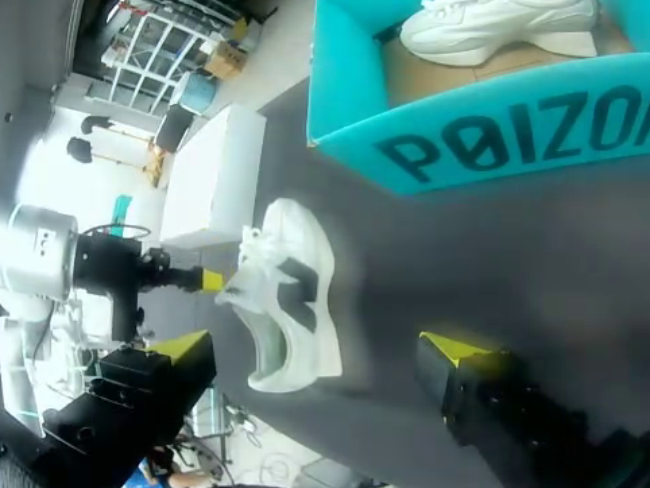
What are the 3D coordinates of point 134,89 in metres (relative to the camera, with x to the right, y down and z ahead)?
(-3.261, -2.606, 3.525)

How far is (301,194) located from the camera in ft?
1.585

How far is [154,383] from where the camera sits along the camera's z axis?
0.063 meters

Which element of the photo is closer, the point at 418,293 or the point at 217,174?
the point at 418,293

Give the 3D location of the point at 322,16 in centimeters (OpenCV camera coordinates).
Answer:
(-0.1, -29.6, 28.5)

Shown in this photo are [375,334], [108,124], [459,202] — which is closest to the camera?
[459,202]

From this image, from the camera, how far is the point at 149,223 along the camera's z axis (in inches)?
42.04

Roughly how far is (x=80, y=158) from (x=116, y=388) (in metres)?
4.742

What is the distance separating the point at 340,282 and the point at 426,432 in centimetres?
23.6

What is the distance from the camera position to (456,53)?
0.274 metres

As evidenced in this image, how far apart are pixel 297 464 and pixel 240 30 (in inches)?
161.11

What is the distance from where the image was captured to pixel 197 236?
59.5cm

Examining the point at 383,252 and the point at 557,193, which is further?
the point at 383,252

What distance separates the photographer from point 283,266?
38.6 cm

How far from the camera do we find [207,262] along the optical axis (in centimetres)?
70.7

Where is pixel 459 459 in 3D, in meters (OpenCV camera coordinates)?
(0.157, 0.253, 0.234)

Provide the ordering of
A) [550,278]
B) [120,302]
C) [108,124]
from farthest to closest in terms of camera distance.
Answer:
[108,124] → [120,302] → [550,278]

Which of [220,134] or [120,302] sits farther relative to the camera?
[220,134]

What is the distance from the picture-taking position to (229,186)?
0.538m

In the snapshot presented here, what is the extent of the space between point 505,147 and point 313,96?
188 millimetres

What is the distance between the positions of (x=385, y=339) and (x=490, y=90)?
0.959 ft

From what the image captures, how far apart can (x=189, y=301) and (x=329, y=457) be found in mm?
604

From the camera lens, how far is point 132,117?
3600mm
